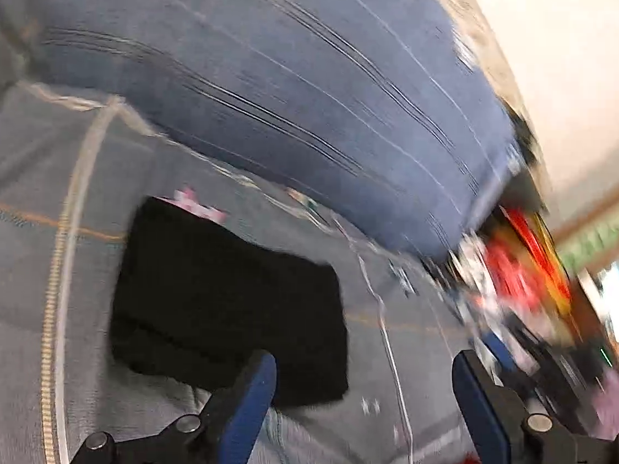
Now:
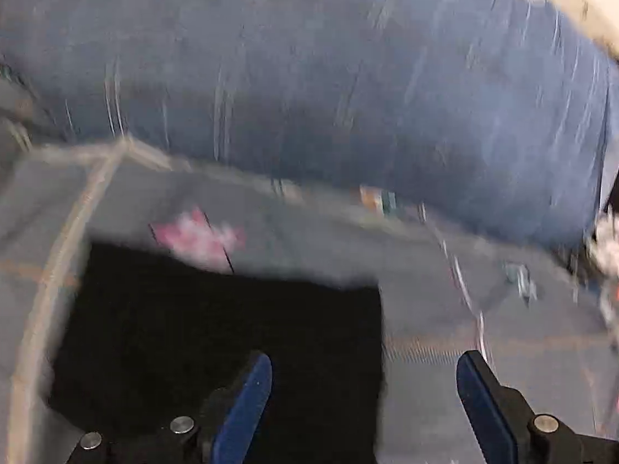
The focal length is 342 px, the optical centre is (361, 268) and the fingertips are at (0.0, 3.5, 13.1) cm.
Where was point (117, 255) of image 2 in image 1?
[170, 218]
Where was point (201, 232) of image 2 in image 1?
[192, 202]
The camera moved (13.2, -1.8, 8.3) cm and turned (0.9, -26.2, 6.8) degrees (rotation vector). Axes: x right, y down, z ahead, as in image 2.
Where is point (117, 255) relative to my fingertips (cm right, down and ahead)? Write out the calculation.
In image 1: (170, 218)
Lens distortion: too large to triangulate
Depth ≈ 21.4 cm
Right of the camera ≈ -18.9 cm
Down from the camera ≈ -1.0 cm
From the fingertips = (right, down, depth) − fingertips = (-18.9, -1.0, 21.4) − (0.0, 3.5, 13.1) = (-18.9, -4.5, 8.3) cm
Is that point where the fingertips would close? no
